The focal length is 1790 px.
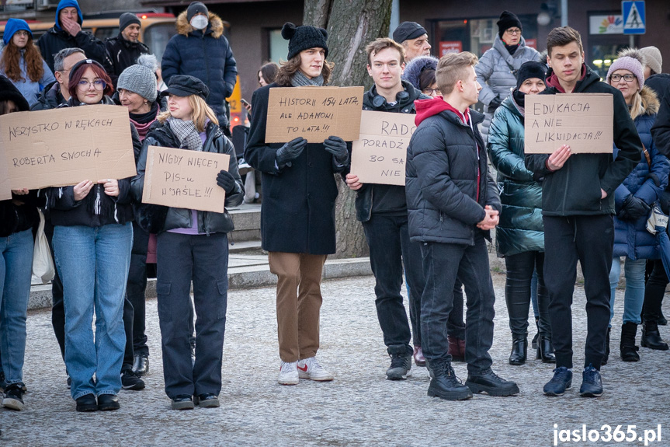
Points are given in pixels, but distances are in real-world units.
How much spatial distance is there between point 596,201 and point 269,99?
2.14m

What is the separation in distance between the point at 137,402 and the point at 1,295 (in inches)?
40.1

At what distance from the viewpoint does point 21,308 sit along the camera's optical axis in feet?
35.2

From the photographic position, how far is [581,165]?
10.4 meters

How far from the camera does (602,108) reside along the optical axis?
1033 centimetres

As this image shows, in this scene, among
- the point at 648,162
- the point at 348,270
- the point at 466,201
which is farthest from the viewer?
the point at 348,270

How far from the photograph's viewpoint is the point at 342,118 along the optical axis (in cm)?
1117

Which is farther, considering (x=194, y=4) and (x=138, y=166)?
(x=194, y=4)

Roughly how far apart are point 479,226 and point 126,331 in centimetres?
247

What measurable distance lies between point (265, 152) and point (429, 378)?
179 cm

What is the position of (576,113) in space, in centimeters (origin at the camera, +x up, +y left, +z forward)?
(63, -140, 1034)

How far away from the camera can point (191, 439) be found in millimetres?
9109

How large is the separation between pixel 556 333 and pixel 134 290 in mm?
2958

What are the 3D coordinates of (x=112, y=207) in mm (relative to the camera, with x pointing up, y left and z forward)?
(89, 1276, 10272)

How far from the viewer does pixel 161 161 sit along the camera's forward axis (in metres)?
10.2

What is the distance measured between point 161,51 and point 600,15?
10.3 metres

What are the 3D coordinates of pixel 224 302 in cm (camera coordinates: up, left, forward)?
(-46, 65, 1051)

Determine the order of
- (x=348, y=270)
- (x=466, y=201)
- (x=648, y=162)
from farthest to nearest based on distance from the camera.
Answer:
1. (x=348, y=270)
2. (x=648, y=162)
3. (x=466, y=201)

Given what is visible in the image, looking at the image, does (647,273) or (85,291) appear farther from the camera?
(647,273)

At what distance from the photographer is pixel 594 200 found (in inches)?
404

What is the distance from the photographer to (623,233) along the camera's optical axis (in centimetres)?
1254

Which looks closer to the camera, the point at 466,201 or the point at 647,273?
the point at 466,201

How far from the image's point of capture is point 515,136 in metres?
12.1
